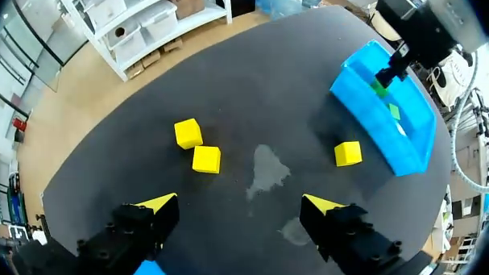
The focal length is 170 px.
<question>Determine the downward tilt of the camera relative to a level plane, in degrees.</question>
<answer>71 degrees</answer>
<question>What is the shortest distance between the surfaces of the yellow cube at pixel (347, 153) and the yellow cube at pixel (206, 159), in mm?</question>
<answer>169 mm</answer>
